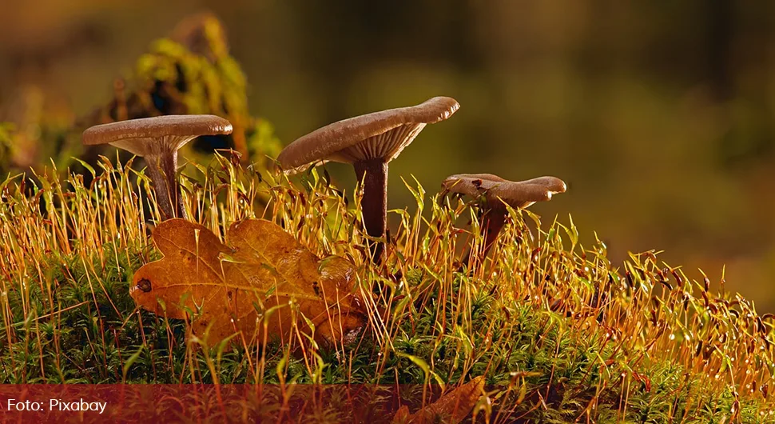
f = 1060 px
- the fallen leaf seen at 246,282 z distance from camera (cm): 30
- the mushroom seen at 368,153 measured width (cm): 5
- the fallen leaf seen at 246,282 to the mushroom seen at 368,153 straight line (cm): 6
